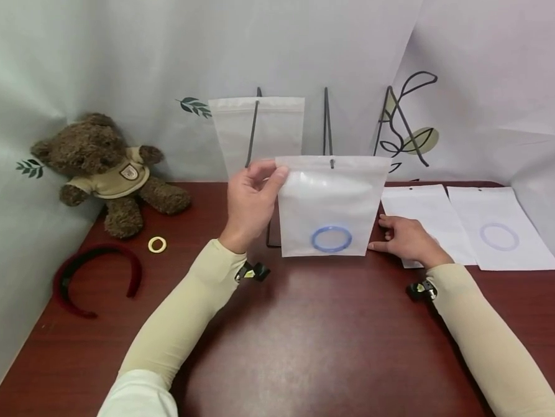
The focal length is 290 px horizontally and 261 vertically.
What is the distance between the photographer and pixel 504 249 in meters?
0.565

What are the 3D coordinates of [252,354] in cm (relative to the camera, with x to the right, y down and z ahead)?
(-4.3, 27.7, 48.7)

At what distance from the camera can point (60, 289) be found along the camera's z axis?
576mm

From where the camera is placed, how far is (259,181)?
0.429 m

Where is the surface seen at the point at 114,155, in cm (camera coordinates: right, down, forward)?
(-31.8, -11.4, 58.3)

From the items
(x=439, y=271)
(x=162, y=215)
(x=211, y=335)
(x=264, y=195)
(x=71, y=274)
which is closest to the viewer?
(x=264, y=195)

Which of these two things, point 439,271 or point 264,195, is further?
point 439,271

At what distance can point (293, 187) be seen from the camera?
43.4cm

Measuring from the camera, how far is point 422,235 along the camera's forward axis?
510mm

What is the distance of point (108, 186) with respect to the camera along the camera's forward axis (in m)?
0.637

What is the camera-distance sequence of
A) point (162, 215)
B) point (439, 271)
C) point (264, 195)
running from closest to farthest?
point (264, 195)
point (439, 271)
point (162, 215)

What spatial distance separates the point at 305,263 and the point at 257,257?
3.95 inches

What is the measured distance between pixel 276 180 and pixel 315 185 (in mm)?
62

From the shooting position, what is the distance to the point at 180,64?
0.490 metres

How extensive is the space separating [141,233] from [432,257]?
61.2cm

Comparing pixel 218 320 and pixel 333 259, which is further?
pixel 333 259

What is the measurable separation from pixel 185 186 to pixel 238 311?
403 mm

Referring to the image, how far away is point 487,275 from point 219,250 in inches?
20.44

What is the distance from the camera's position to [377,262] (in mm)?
584

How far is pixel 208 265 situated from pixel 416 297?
0.391 metres

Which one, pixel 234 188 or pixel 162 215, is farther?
pixel 162 215

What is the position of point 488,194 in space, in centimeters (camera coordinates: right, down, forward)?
(50.4, -3.6, 65.6)

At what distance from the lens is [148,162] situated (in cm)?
67.1
